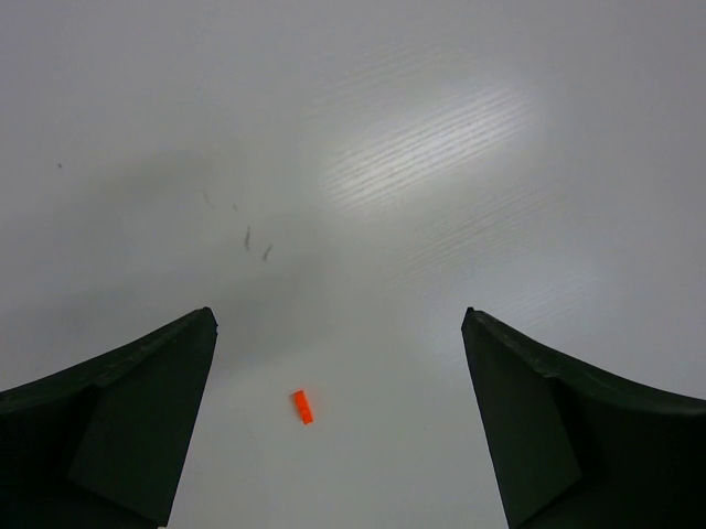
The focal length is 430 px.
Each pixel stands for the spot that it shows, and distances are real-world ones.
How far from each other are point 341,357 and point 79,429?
0.858 ft

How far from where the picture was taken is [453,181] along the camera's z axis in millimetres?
322

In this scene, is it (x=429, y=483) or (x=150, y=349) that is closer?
(x=150, y=349)

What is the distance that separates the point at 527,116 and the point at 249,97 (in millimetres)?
203

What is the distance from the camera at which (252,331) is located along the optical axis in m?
0.32

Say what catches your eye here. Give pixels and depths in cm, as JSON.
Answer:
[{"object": "tiny orange lego", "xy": [301, 407], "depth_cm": 33.2}]

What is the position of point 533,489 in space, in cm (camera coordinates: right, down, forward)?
(3.8, 4.9, 9.3)

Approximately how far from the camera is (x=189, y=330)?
128 mm

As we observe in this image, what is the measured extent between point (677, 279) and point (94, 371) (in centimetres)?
43.5

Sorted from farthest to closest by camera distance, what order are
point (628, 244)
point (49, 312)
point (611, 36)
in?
point (628, 244), point (611, 36), point (49, 312)

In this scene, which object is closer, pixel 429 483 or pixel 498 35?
pixel 498 35

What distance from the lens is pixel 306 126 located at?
298 millimetres

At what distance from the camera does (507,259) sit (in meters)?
0.34

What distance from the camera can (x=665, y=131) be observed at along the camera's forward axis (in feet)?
1.13

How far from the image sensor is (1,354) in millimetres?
292

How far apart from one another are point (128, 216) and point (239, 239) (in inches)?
2.94

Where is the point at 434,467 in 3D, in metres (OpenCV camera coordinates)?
(0.065, 0.172, 0.364)

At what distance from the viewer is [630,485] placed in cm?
6.3
